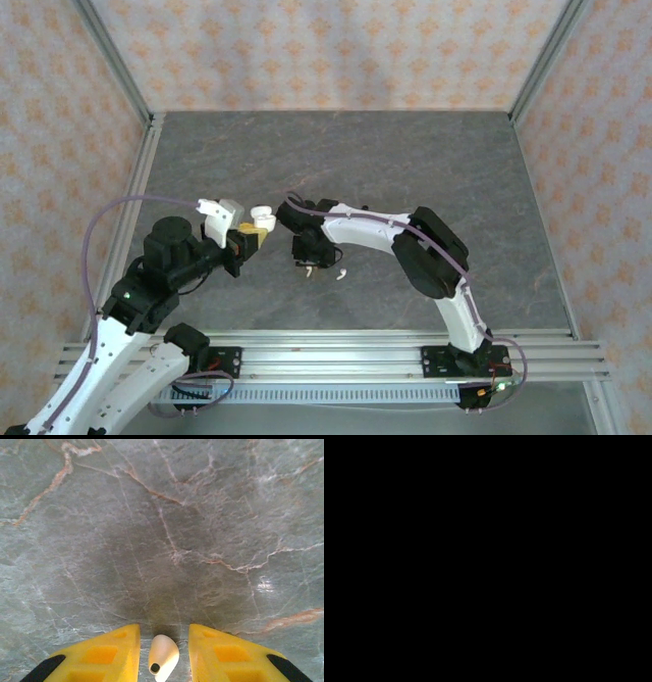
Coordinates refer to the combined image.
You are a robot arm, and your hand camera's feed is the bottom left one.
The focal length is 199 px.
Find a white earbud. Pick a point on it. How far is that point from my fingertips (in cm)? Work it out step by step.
Where the fingertips would meet: pixel (164, 633), depth ≈ 9.3 cm
White earbud: pixel (163, 654), depth ≈ 8.7 cm
Forward = object depth - fingertip depth = 8.7 - 9.3 = -0.6 cm
Right of the fingertips ≈ -0.1 cm
Down from the fingertips ≈ 0.7 cm
Straight-line distance = sqrt(forward^2 + right^2 + down^2) = sqrt((-0.6)^2 + (-0.1)^2 + 0.7^2) = 0.9 cm
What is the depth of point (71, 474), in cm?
7.2
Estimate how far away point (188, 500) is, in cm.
6.9
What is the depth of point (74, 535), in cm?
8.2
